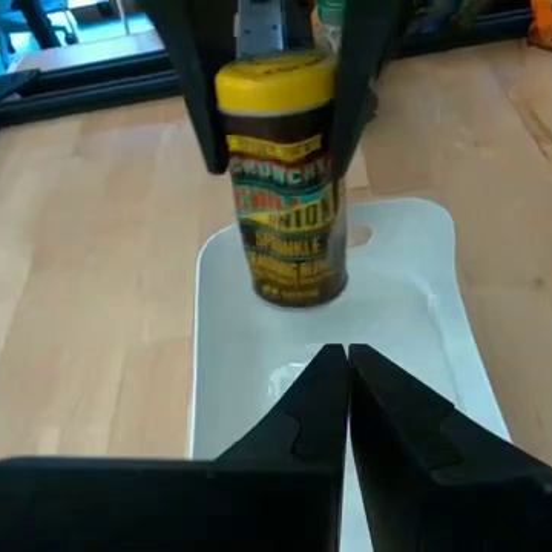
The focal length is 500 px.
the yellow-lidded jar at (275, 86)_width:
3.9 centimetres
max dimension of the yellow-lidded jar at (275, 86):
10.5 centimetres
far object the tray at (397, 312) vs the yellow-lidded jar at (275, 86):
the tray
